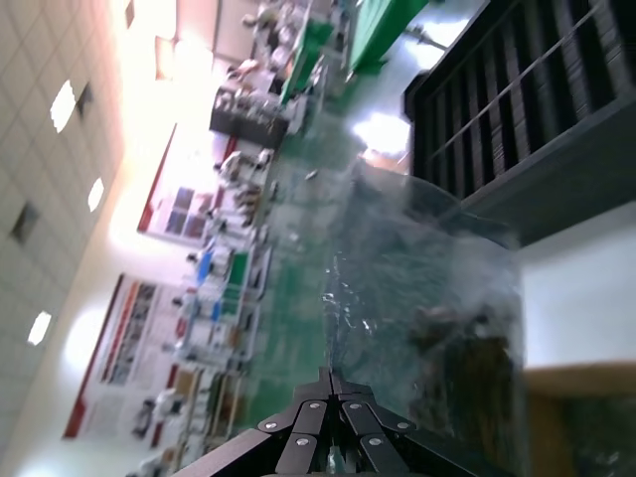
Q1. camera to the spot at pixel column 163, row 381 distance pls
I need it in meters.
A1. That's 7.229 m.

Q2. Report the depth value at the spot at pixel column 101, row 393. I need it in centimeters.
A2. Its depth is about 684.3 cm.

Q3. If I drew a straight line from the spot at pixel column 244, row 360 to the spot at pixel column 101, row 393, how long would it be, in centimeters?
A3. Just about 268.4 cm.

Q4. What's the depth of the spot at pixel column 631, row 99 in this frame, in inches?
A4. The spot at pixel column 631, row 99 sits about 12.6 in away.

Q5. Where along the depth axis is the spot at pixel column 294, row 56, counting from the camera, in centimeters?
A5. Roughly 557.8 cm.

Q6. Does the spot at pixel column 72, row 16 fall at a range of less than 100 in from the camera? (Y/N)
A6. N

